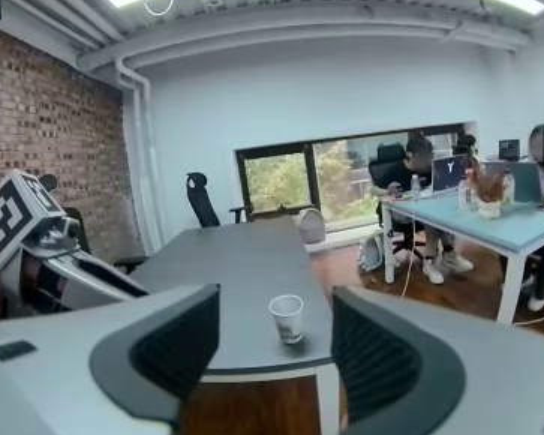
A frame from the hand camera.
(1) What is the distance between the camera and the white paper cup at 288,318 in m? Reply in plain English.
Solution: It's roughly 0.46m from the lens.
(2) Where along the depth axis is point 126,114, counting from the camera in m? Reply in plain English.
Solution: Estimated at 2.29m.
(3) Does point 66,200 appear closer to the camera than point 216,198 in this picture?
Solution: Yes
